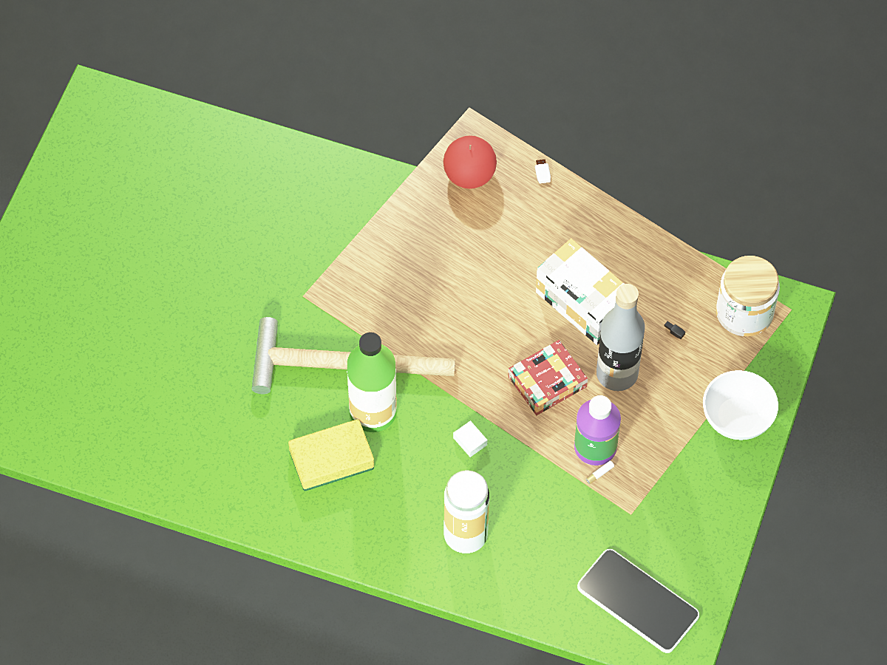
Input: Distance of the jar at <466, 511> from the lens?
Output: about 12.2 feet
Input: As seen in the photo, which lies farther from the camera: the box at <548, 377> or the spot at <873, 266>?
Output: the spot at <873, 266>
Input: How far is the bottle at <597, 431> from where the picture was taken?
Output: about 12.6 feet
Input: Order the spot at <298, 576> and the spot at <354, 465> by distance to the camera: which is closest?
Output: the spot at <354, 465>
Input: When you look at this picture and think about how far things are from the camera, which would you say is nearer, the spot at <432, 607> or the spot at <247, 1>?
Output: the spot at <432, 607>
